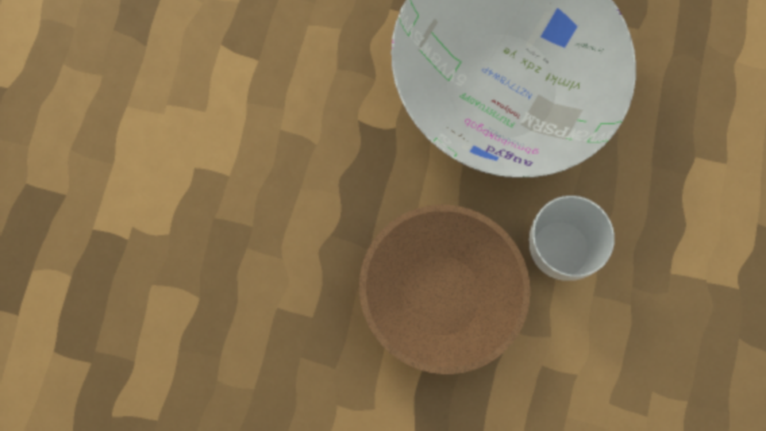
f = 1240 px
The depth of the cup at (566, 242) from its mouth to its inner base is 3.7 cm.
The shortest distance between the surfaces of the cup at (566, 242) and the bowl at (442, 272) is 0.8 cm.
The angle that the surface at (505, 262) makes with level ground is 49°.
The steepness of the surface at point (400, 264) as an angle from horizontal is 38°.
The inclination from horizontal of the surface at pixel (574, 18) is 47°.
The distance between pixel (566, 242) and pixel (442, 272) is 8.9 cm.
